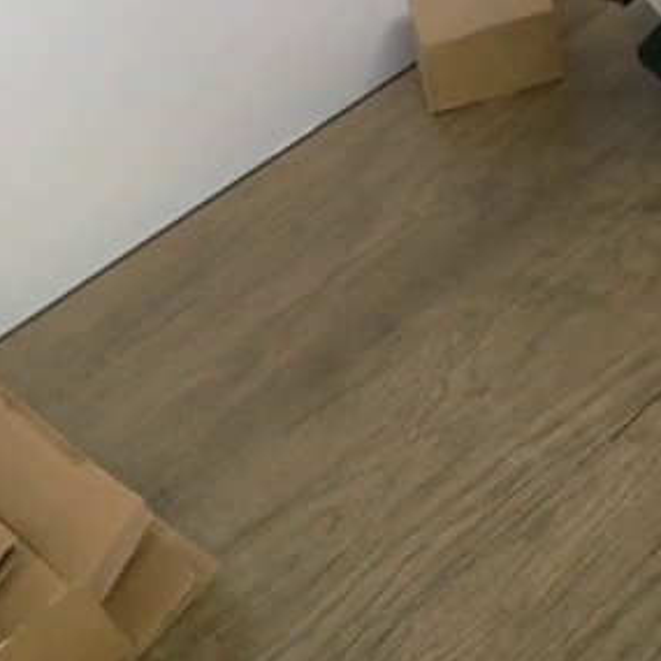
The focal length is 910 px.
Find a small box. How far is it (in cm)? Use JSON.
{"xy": [488, 28], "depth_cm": 69.4}
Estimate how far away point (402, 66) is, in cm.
85.6
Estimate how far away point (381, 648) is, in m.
0.404
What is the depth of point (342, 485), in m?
0.480
